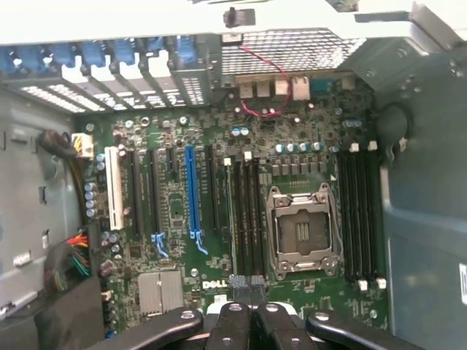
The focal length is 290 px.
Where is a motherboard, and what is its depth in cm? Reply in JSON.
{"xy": [205, 196], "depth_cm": 31.1}
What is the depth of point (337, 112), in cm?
31.6
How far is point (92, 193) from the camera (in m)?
0.30
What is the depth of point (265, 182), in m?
0.31
